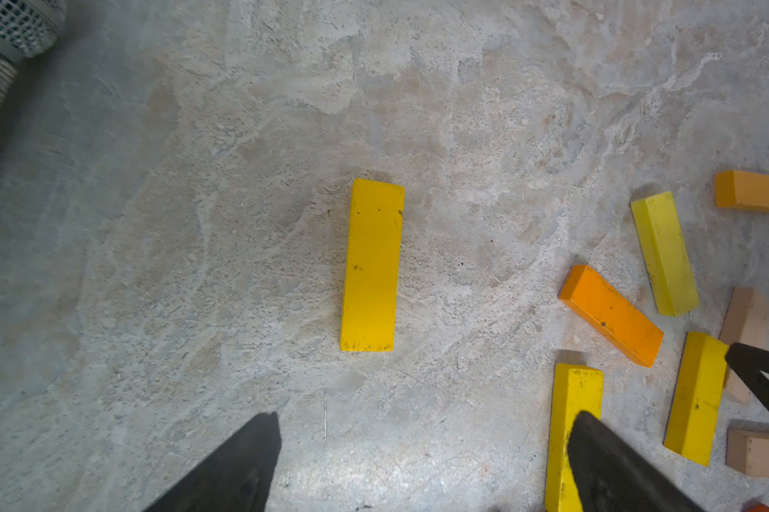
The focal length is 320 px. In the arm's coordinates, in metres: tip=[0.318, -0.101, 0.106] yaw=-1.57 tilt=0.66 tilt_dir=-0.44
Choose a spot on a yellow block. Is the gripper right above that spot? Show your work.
Yellow block: at (378, 199)
Spot straight below the gripper: (373, 357)
Offset right in the picture ≈ -0.002 m
Offset up in the picture ≈ 0.083 m
Picture right, in the arm's axes = (cos(yaw), sin(yaw)) = (cos(-1.57), sin(-1.57)) = (0.001, -1.000)
Picture up, in the arm's axes = (-sin(yaw), cos(yaw)) = (1.000, 0.001)
Move = offset right × picture right + offset up × picture up = -0.002 × (0.001, -1.000) + 0.083 × (1.000, 0.001) = (0.083, 0.002) m
Goal = tip + move = (0.318, -0.101) + (0.083, 0.002) = (0.401, -0.099) m
Length of the move = √(0.083² + 0.002²) = 0.083 m
Lined up (within 0.02 m)? 0.083 ≥ 0.02, so no
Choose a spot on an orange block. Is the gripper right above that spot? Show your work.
Orange block: at (591, 297)
Spot straight below the gripper: (373, 357)
Offset right in the picture ≈ 0.146 m
Offset up in the picture ≈ 0.030 m
Picture right, in the arm's axes = (cos(yaw), sin(yaw)) = (cos(-1.57), sin(-1.57)) = (0.001, -1.000)
Picture up, in the arm's axes = (-sin(yaw), cos(yaw)) = (1.000, 0.001)
Move = offset right × picture right + offset up × picture up = 0.146 × (0.001, -1.000) + 0.030 × (1.000, 0.001) = (0.030, -0.146) m
Goal = tip + move = (0.318, -0.101) + (0.030, -0.146) = (0.348, -0.247) m
Length of the move = √(0.030² + (-0.146)²) = 0.149 m
Lined up (within 0.02 m)? 0.149 ≥ 0.02, so no
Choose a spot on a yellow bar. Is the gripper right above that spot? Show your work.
Yellow bar: at (579, 381)
Spot straight below the gripper: (373, 357)
Offset right in the picture ≈ 0.132 m
Offset up in the picture ≈ -0.020 m
Picture right, in the arm's axes = (cos(yaw), sin(yaw)) = (cos(-1.57), sin(-1.57)) = (0.001, -1.000)
Picture up, in the arm's axes = (-sin(yaw), cos(yaw)) = (1.000, 0.001)
Move = offset right × picture right + offset up × picture up = 0.132 × (0.001, -1.000) + (-0.020) × (1.000, 0.001) = (-0.020, -0.132) m
Goal = tip + move = (0.318, -0.101) + (-0.020, -0.132) = (0.298, -0.233) m
Length of the move = √((-0.020)² + (-0.132)²) = 0.134 m
Lined up (within 0.02 m)? 0.134 ≥ 0.02, so no
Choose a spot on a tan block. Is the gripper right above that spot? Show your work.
Tan block: at (745, 328)
Spot straight below the gripper: (373, 357)
Offset right in the picture ≈ 0.304 m
Offset up in the picture ≈ 0.004 m
Picture right, in the arm's axes = (cos(yaw), sin(yaw)) = (cos(-1.57), sin(-1.57)) = (0.001, -1.000)
Picture up, in the arm's axes = (-sin(yaw), cos(yaw)) = (1.000, 0.001)
Move = offset right × picture right + offset up × picture up = 0.304 × (0.001, -1.000) + 0.004 × (1.000, 0.001) = (0.004, -0.304) m
Goal = tip + move = (0.318, -0.101) + (0.004, -0.304) = (0.322, -0.405) m
Length of the move = √(0.004² + (-0.304)²) = 0.304 m
Lined up (within 0.02 m)? 0.304 ≥ 0.02, so no
